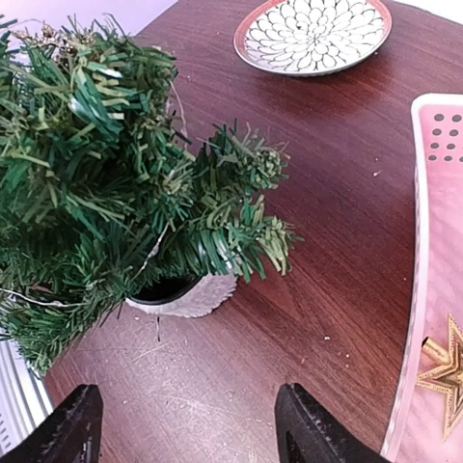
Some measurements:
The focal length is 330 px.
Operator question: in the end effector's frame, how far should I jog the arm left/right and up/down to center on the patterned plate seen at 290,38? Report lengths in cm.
right 14; up 17
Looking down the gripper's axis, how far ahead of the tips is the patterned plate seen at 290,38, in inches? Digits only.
15
